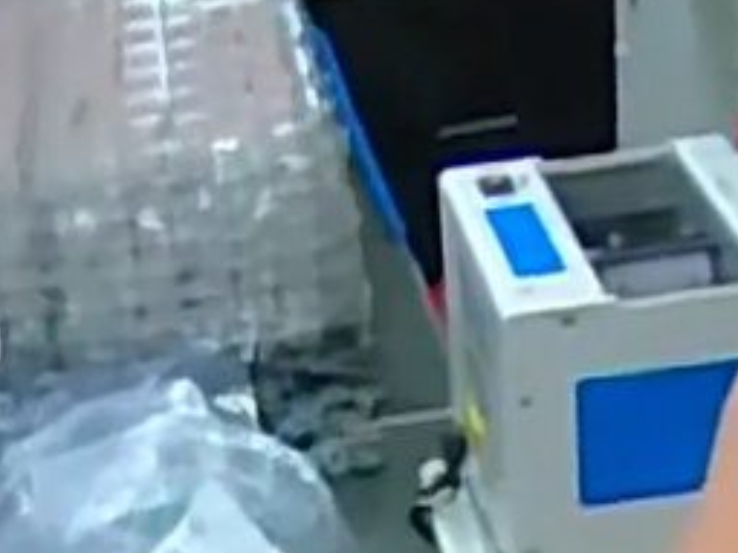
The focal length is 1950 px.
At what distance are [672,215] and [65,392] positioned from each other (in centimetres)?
41.6

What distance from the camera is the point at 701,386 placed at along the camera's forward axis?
0.739 metres

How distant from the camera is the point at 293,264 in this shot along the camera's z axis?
1.087m

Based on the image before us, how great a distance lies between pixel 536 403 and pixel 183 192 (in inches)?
15.40

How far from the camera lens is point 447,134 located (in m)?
1.694

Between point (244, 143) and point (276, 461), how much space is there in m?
0.262

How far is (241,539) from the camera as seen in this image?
0.835 m

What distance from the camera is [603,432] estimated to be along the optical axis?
740mm

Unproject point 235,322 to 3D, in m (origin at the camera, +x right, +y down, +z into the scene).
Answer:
(-0.074, 0.026, 1.086)

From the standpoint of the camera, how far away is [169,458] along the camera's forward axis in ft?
3.044

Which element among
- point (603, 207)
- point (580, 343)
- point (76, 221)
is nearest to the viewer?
point (580, 343)

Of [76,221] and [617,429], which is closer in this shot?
[617,429]

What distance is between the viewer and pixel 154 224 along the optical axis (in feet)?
3.577

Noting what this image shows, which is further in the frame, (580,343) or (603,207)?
(603,207)

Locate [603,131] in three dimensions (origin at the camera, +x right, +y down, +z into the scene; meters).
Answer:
(0.222, -0.137, 1.853)

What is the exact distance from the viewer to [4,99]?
4.284 ft

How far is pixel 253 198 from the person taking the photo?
1.059m

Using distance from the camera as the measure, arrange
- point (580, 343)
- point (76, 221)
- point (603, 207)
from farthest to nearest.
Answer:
1. point (76, 221)
2. point (603, 207)
3. point (580, 343)

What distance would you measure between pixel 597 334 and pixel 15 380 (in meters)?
0.453

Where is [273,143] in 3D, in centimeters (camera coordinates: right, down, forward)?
(-5.3, -7.4, 107.8)

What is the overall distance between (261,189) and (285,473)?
0.245 metres

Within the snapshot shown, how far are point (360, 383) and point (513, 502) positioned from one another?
0.352 metres
